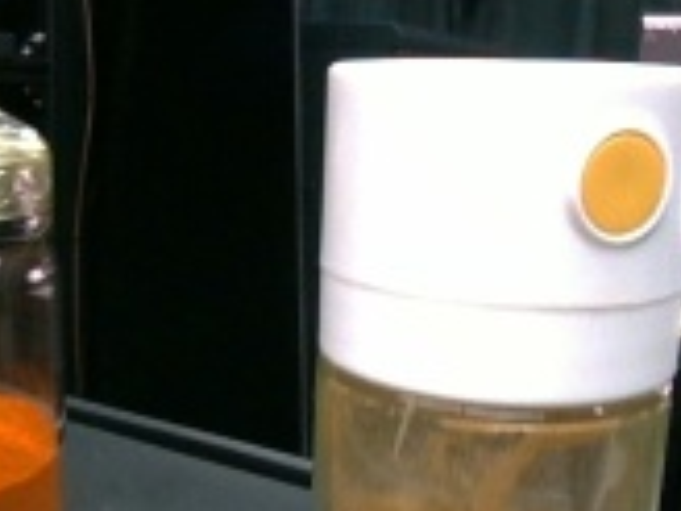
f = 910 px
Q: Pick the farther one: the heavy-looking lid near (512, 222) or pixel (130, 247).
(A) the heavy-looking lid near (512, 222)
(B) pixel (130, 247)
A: (B)
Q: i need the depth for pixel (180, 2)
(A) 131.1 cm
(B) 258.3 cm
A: (A)
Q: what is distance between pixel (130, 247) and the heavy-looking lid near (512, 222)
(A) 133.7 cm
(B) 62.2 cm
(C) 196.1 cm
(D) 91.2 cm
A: (A)
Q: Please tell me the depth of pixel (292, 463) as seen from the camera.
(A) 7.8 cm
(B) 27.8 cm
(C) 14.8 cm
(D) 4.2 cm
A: (B)
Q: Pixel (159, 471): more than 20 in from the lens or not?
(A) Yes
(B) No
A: (B)
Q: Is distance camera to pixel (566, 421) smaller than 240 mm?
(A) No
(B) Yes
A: (B)
